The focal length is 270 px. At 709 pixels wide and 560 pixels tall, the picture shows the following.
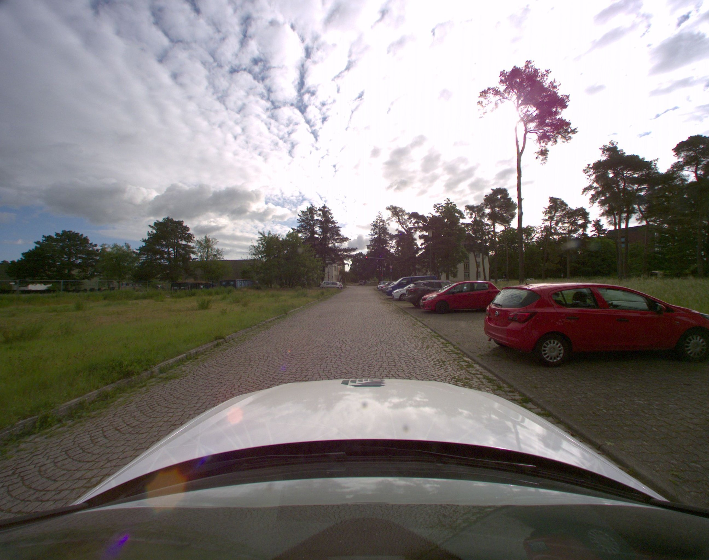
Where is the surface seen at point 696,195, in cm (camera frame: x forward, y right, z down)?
(3507, 4454, -1080)

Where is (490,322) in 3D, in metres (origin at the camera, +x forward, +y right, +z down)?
(5.84, 2.89, 0.96)

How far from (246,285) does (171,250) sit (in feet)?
163

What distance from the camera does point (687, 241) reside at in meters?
73.7

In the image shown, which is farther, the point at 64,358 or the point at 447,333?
the point at 447,333

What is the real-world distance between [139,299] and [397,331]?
25548mm

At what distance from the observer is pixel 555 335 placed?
4.76 m

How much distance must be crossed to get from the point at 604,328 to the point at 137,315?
57.6 ft

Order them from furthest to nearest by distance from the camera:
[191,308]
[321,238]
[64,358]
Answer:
[321,238]
[191,308]
[64,358]

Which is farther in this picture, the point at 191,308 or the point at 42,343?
the point at 191,308

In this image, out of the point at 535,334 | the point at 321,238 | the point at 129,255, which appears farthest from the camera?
the point at 129,255

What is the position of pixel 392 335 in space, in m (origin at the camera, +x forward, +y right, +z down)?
(7.44, 0.92, 1.58)

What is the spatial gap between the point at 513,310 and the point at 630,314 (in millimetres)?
1935

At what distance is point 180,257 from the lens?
6638 cm

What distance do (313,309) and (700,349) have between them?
13824 mm

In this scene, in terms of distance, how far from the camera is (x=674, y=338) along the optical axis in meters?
4.79

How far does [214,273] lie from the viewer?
70.8 meters

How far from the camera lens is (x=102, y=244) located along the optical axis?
72.3 meters

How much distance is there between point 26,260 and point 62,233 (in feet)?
30.9

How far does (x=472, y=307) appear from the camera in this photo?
490 inches

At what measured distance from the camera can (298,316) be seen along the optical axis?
1224cm

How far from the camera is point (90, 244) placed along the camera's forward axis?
75.5 m

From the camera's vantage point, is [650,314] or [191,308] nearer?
[650,314]
